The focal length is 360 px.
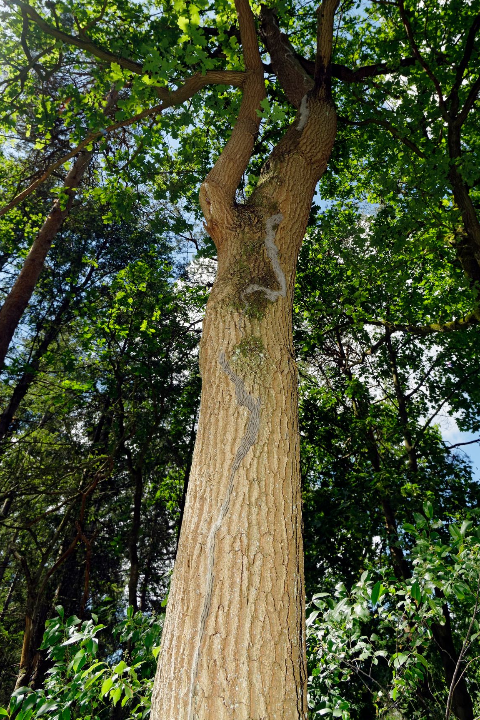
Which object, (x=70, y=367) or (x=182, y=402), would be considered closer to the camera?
(x=70, y=367)

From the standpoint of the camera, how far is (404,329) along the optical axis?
7614mm

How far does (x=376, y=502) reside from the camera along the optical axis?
22.9ft

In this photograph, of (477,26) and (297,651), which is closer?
(297,651)

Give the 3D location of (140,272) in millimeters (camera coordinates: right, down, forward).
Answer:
(-2042, -1805, 7364)

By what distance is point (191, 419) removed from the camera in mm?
9064

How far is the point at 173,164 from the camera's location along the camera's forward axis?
18.6 ft

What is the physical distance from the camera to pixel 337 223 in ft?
23.2

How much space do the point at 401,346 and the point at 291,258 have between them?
27.1ft

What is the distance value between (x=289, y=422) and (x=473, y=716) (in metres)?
8.67

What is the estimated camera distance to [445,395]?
875 cm

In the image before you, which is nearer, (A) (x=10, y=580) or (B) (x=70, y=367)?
(B) (x=70, y=367)

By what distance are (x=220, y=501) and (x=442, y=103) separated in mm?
6652

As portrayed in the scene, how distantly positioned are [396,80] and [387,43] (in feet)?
2.51

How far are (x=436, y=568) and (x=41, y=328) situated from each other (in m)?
10.8

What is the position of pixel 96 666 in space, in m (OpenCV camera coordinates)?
(-0.69, 1.47, 1.69)

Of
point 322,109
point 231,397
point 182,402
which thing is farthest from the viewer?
point 182,402

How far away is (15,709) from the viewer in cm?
162

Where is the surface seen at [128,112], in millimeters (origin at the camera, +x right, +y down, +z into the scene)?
(-1162, -2574, 3741)

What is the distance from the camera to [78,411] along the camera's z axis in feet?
30.5

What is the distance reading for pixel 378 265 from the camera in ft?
17.3

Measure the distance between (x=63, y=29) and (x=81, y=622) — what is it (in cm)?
604

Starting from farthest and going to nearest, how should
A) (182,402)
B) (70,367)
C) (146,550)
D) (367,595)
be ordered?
(146,550)
(182,402)
(70,367)
(367,595)
